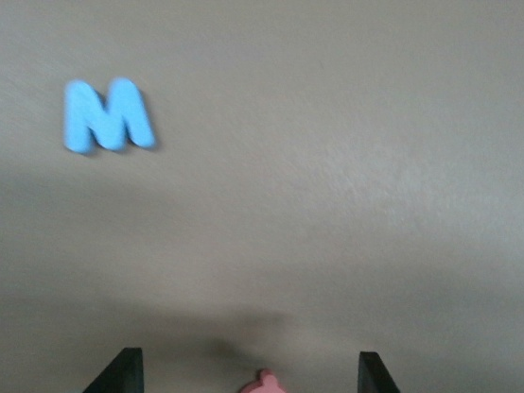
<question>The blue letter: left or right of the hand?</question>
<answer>Left</answer>
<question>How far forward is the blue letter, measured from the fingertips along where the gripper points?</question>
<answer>Approximately 1.6 centimetres</answer>
